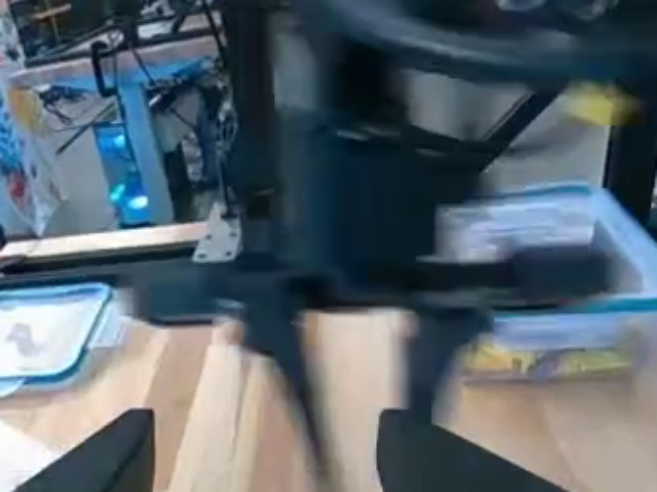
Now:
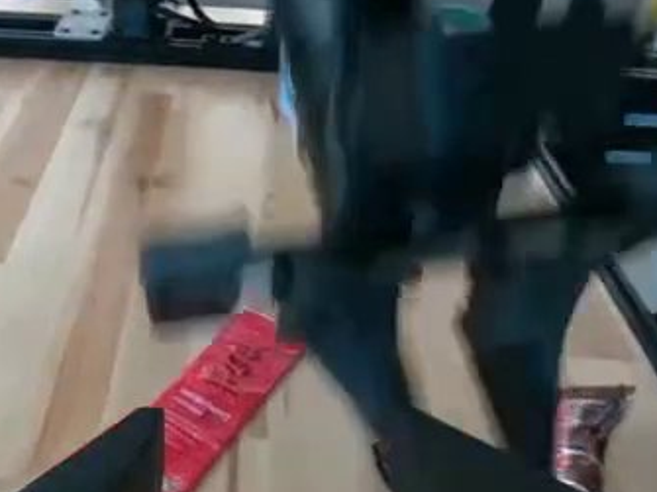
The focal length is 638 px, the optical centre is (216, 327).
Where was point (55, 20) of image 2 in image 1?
[193, 246]
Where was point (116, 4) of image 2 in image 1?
[243, 224]
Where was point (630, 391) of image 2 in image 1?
out of view
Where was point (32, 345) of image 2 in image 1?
out of view
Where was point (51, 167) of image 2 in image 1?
[202, 387]
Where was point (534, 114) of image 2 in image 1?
moved
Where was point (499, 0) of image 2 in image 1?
moved
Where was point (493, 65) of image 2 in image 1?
moved
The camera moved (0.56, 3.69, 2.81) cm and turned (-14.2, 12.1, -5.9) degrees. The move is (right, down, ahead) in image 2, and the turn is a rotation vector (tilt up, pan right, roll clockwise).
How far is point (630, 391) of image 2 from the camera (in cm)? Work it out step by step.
Same point in image 1: out of view, so can't triangulate
Depth by eye ≈ 32.6 cm
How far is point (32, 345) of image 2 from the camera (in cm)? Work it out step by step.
Same point in image 1: out of view, so can't triangulate
Depth by eye ≈ 37.0 cm
